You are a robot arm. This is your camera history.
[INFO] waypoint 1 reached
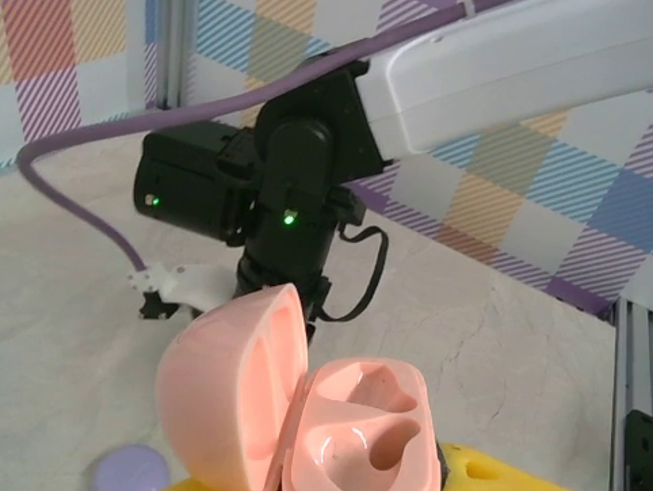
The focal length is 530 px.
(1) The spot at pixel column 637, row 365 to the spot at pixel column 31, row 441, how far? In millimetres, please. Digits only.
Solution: 619
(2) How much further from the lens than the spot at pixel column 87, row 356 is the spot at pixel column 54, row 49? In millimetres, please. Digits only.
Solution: 205
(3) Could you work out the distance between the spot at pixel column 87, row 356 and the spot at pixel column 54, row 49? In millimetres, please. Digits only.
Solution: 402
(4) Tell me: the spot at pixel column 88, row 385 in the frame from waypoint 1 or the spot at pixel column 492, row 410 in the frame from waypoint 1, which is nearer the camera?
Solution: spot at pixel column 88, row 385 in the frame from waypoint 1
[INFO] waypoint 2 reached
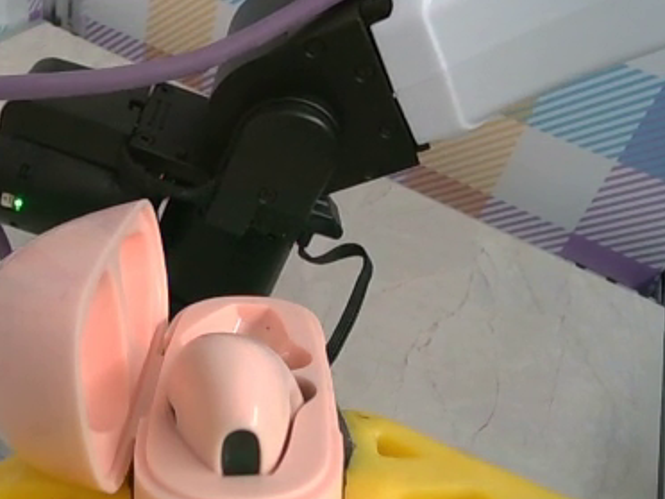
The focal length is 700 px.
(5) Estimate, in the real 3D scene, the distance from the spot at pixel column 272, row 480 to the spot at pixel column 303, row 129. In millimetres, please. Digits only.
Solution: 163
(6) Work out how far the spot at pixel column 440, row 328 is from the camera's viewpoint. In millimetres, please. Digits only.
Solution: 571
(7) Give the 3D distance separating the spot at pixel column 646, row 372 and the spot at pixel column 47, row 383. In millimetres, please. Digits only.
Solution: 605
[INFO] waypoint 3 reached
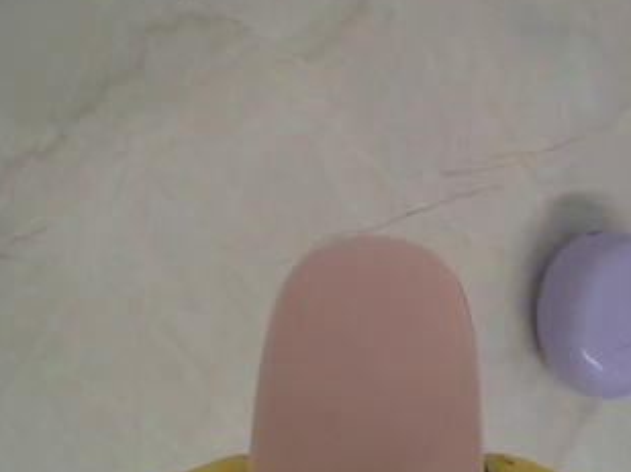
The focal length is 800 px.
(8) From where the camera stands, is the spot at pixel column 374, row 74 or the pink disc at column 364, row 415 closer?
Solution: pink disc at column 364, row 415
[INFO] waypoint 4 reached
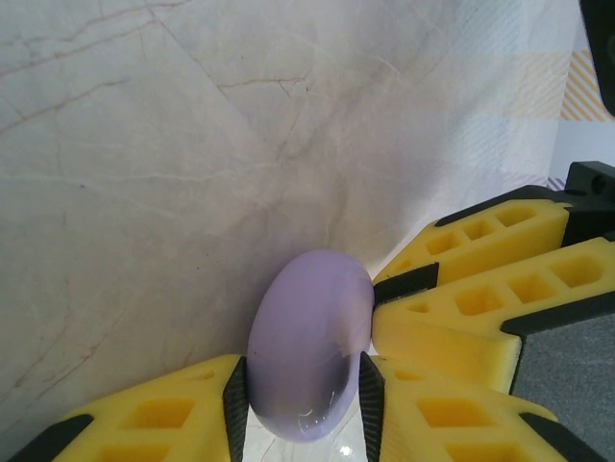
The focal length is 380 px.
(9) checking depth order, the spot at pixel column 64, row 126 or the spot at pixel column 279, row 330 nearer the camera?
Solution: spot at pixel column 64, row 126
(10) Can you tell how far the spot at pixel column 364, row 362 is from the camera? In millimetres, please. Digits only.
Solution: 87
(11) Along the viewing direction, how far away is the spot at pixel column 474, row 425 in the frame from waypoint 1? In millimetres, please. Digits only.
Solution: 480
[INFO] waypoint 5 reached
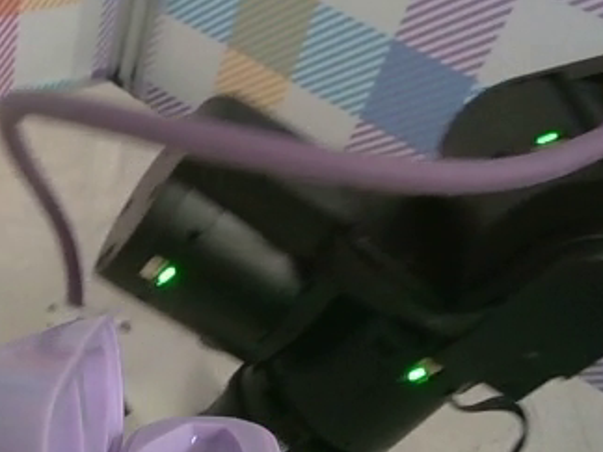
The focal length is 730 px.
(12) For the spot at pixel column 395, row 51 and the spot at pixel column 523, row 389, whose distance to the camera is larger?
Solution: spot at pixel column 395, row 51
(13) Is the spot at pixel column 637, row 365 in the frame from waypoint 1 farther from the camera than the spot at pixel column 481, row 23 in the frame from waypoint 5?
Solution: No
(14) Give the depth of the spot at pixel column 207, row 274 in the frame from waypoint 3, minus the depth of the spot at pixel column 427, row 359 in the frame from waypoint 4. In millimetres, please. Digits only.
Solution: 82
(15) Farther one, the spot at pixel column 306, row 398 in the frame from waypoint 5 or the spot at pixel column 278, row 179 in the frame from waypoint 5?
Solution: spot at pixel column 306, row 398 in the frame from waypoint 5
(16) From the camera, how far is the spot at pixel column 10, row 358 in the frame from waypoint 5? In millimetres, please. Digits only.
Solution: 69
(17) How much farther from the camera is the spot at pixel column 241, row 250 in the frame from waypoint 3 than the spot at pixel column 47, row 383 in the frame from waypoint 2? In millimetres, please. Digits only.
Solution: 120
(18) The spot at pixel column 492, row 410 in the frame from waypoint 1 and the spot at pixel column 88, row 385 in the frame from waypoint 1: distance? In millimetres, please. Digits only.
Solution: 362
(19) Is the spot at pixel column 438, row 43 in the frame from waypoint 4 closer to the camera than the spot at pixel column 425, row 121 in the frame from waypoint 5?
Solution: Yes
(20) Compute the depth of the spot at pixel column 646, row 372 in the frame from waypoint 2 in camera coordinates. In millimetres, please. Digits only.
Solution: 599
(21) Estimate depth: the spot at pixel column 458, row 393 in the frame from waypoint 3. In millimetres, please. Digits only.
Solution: 68
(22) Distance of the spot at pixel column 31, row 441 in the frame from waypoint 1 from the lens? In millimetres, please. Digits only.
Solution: 386
